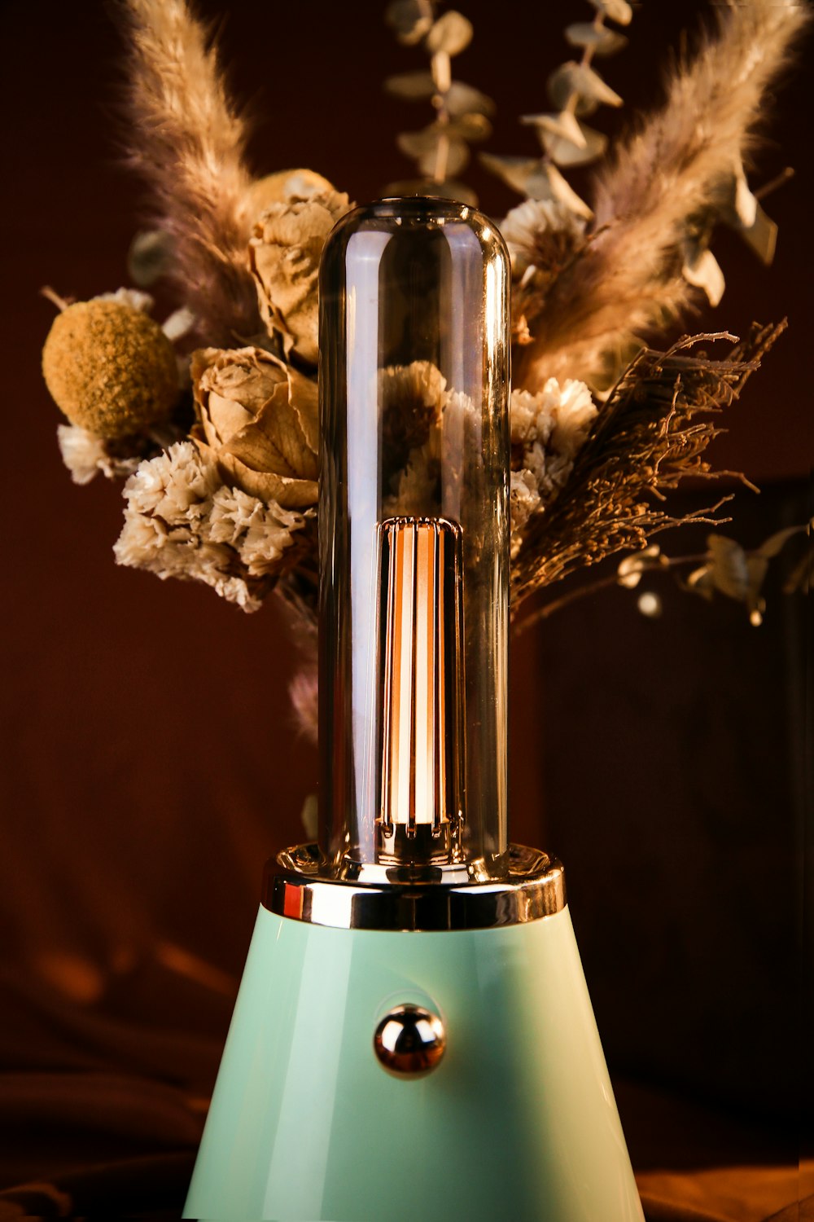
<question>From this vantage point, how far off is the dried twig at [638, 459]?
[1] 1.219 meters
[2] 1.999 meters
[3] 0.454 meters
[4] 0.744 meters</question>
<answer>[3] 0.454 meters</answer>
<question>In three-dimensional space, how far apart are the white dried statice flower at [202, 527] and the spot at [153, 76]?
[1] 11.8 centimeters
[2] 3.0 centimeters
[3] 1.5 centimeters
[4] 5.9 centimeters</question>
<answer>[1] 11.8 centimeters</answer>
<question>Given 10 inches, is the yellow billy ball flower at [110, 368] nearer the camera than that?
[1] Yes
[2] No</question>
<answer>[2] No</answer>
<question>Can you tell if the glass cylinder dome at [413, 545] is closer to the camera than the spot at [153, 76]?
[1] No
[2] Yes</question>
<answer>[2] Yes</answer>
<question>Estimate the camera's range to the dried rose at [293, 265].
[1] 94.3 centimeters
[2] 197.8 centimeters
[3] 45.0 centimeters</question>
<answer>[3] 45.0 centimeters</answer>
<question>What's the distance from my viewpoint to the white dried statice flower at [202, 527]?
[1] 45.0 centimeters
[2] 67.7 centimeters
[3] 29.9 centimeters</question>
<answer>[1] 45.0 centimeters</answer>
